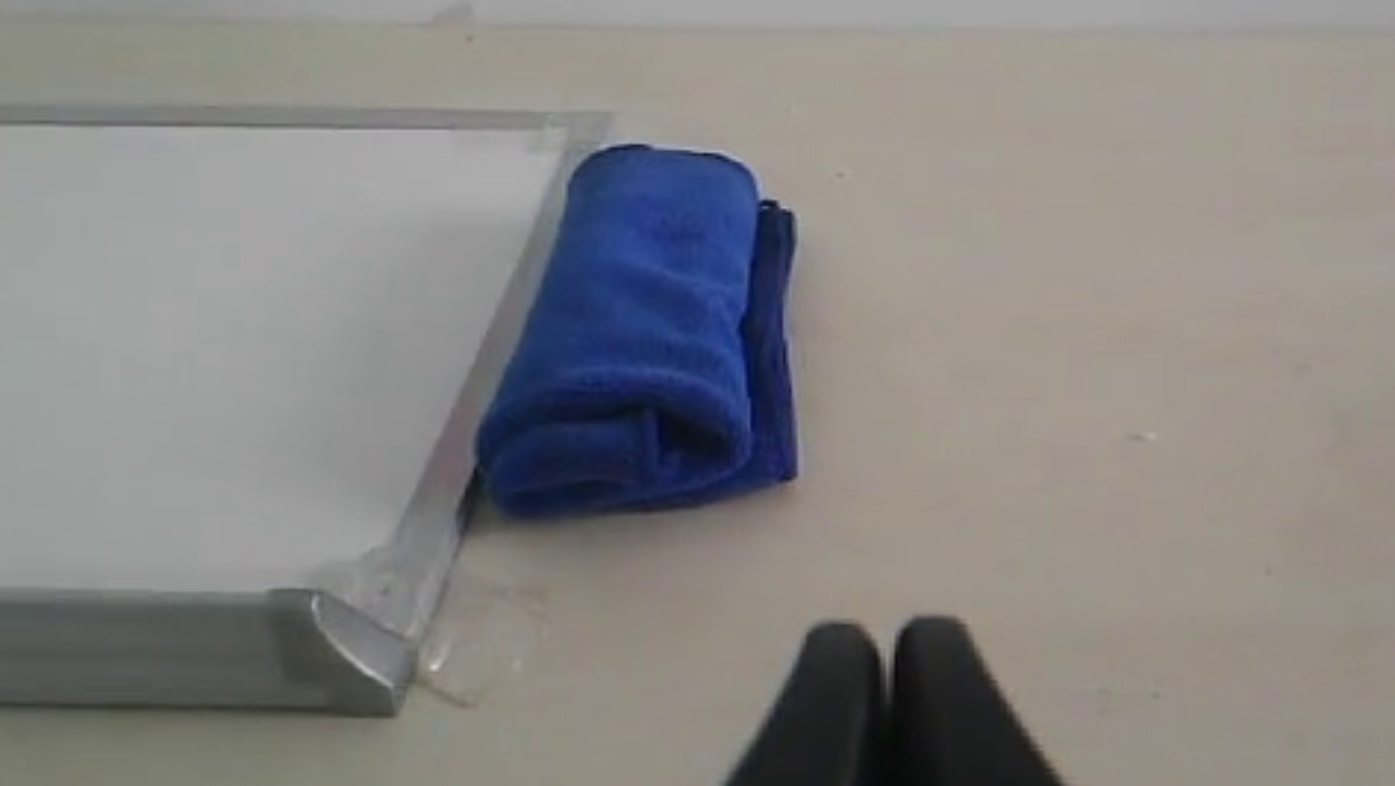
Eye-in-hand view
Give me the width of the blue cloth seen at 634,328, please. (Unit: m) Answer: Around 0.080 m
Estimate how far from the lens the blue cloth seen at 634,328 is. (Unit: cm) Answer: Around 40.6 cm
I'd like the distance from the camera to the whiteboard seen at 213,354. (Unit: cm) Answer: Around 45.7 cm
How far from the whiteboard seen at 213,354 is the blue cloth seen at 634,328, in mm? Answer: Around 149 mm
